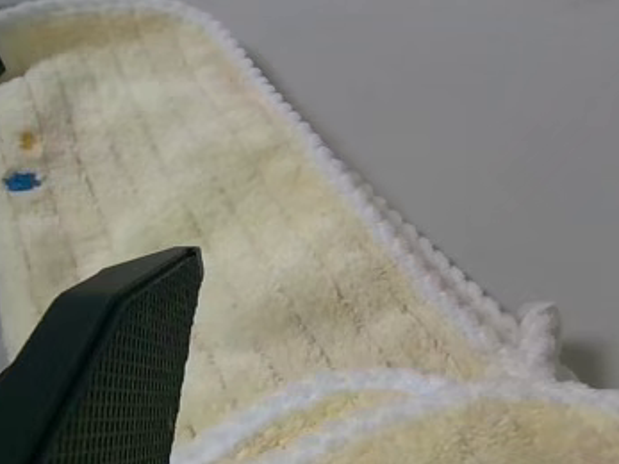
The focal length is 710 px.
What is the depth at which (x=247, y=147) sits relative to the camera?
24.1 centimetres

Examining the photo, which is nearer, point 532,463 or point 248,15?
point 532,463

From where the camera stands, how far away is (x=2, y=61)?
0.296 m

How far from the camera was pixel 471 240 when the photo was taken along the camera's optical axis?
0.653ft

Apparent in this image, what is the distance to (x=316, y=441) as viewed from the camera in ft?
0.532

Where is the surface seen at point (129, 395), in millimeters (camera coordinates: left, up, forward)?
(19, -17, 77)

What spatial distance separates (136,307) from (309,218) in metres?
0.136

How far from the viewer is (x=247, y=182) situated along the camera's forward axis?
0.756 feet

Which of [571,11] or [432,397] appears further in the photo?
[571,11]

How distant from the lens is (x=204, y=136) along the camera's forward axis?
0.821 ft

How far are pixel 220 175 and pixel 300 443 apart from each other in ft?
0.334

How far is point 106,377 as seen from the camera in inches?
2.81

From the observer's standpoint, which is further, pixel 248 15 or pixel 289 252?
pixel 248 15

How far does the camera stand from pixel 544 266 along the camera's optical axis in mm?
188

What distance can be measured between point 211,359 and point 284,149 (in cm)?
8.0

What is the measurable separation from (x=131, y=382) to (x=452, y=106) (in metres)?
0.188

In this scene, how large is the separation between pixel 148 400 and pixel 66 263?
15.6cm

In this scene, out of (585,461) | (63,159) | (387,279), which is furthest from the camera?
(63,159)

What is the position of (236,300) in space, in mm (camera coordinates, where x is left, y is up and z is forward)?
(20, -19, 200)

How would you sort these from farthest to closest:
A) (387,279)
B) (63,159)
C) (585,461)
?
(63,159)
(387,279)
(585,461)

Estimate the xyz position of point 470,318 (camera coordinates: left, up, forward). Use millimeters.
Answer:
(-41, -22, 177)

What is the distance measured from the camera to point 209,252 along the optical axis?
0.214m

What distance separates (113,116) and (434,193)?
130 mm
